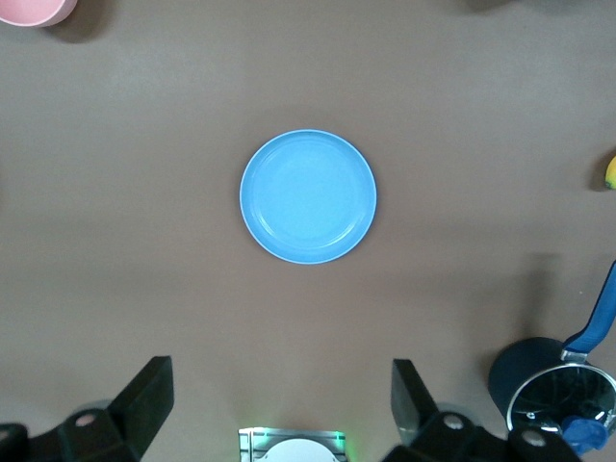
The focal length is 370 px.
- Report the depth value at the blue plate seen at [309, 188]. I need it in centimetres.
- Approx. 56.1 centimetres
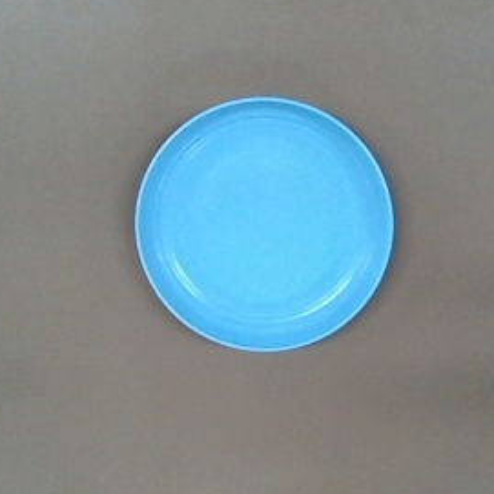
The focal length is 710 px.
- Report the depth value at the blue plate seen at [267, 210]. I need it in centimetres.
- Approx. 56.3 centimetres
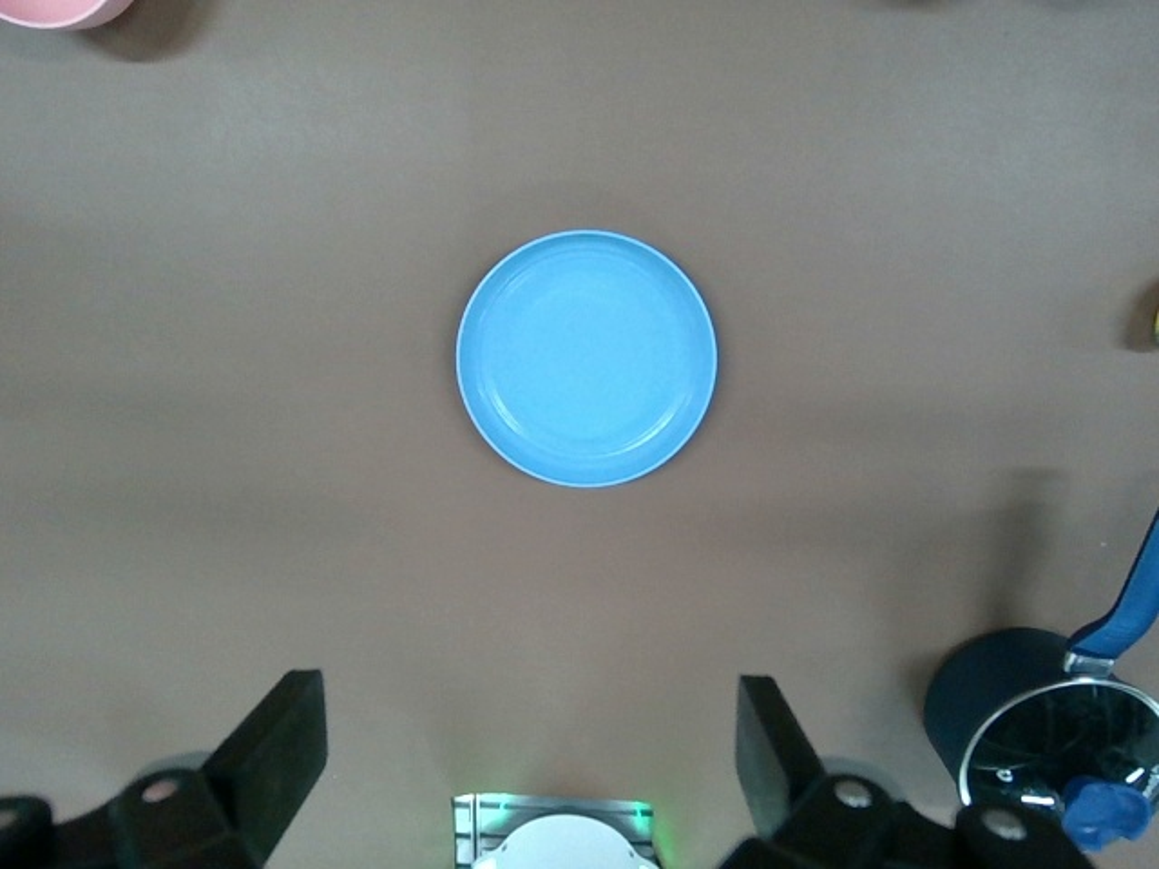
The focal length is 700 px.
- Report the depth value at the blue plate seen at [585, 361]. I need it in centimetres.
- Approx. 55.7 centimetres
